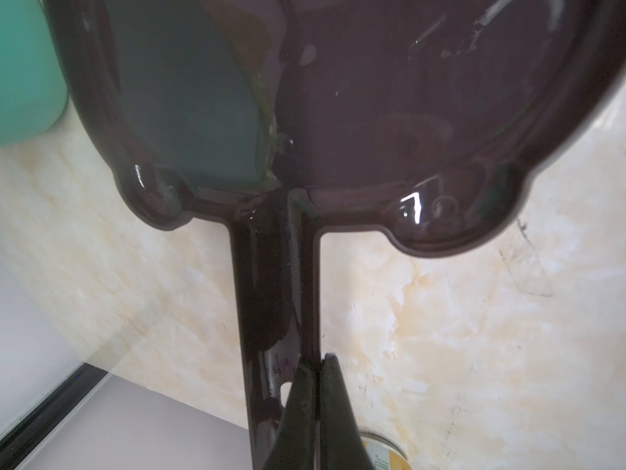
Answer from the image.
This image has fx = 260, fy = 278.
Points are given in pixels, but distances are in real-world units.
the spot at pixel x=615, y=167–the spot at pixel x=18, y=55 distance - 26 centimetres
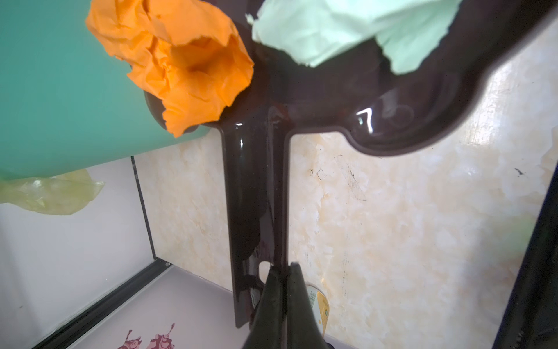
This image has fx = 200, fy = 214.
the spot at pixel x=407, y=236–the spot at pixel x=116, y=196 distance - 64 centimetres
